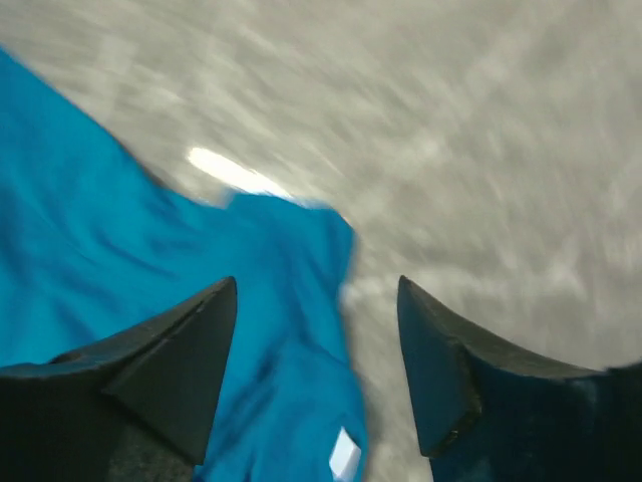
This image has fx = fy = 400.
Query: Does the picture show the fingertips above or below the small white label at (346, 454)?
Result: The fingertips appear above the small white label at (346, 454) in the picture.
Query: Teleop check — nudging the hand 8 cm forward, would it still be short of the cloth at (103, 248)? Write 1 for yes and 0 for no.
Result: 1
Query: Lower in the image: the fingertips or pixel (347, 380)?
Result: In the image, pixel (347, 380) appears lower than the fingertips.
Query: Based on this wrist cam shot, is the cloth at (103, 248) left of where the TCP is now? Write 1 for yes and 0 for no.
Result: 1
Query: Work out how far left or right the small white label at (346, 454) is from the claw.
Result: Roughly 0.7 in to the right.
